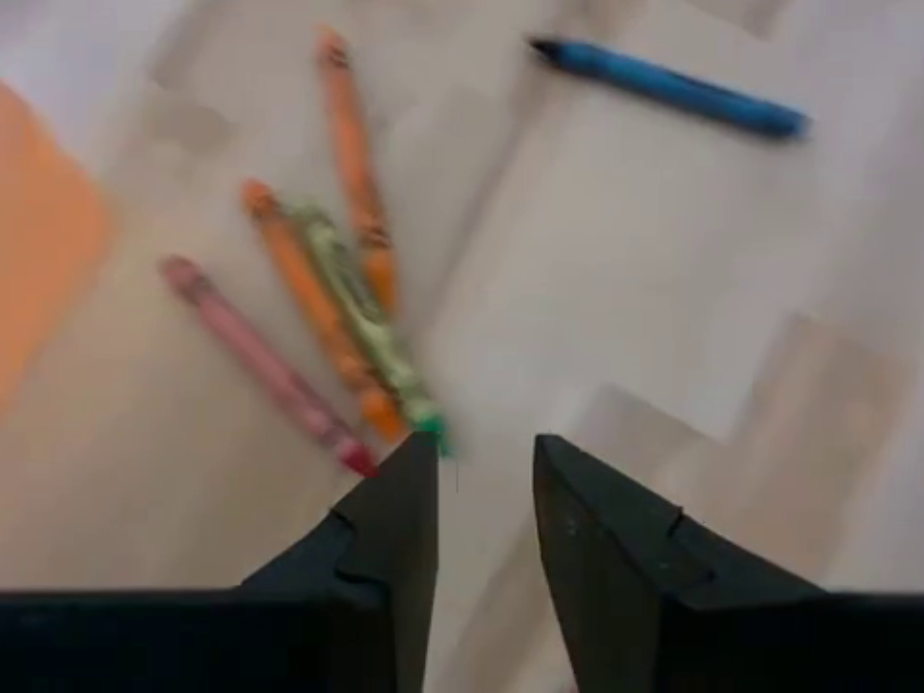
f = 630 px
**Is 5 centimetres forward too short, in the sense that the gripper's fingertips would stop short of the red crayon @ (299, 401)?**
yep

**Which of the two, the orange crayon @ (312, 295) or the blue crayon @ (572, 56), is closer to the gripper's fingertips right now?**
the orange crayon

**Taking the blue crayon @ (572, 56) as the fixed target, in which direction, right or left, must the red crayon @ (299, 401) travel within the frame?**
right

